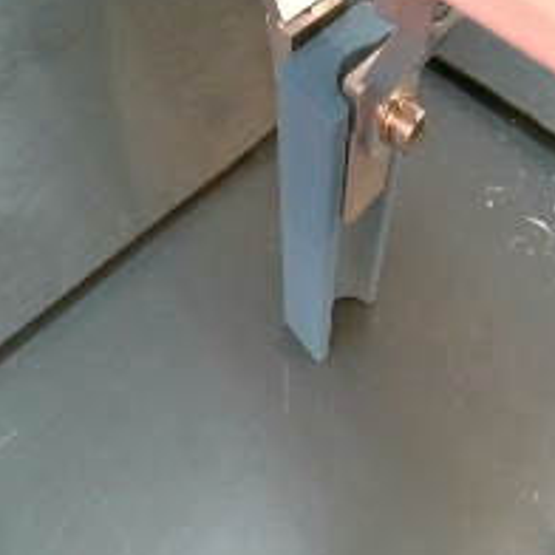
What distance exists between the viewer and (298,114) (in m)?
0.12

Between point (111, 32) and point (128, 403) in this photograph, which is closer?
point (128, 403)

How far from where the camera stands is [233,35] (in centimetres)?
23.6

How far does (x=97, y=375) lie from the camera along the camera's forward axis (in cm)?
19.7

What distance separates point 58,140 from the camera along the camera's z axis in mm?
204

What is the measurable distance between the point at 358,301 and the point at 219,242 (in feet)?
0.24

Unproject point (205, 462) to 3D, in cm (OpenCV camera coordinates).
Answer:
(-2.8, 5.4, 17.6)

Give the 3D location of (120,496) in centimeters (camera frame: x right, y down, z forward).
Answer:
(-5.9, 6.2, 17.3)

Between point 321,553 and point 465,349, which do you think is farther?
point 465,349

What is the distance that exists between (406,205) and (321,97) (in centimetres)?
11.9

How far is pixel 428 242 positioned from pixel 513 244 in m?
0.04

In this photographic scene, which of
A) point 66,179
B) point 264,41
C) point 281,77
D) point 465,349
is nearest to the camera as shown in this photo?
point 281,77

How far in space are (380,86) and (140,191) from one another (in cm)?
14.2

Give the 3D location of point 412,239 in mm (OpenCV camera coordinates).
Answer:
(67, -14, 215)

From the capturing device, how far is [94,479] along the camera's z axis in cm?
17.7

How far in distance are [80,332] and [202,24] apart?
130 millimetres

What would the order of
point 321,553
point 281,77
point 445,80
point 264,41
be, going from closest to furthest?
point 281,77, point 321,553, point 264,41, point 445,80

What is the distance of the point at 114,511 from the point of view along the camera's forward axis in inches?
6.72

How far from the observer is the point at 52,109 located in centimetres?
20.2

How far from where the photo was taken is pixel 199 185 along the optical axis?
233 millimetres

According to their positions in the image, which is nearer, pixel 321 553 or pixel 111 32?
pixel 321 553

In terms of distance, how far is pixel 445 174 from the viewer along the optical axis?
9.18 inches

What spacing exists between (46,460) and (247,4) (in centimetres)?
19.1
